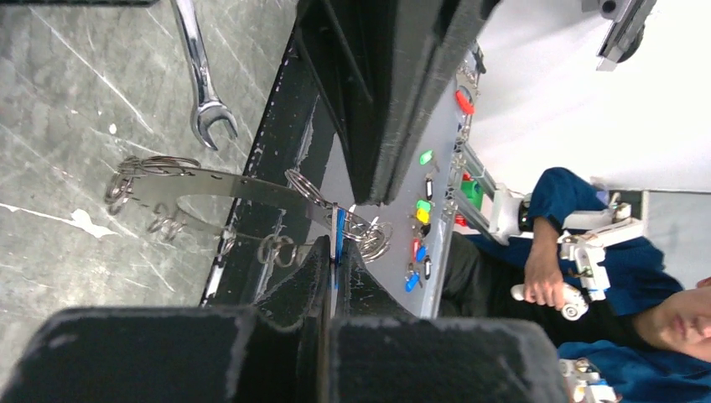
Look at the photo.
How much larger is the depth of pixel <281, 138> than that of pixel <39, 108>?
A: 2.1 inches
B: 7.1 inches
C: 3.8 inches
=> B
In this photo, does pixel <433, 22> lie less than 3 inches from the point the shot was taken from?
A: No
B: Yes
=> A
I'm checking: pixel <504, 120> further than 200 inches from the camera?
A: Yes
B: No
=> B
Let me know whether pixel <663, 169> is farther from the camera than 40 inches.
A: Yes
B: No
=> A
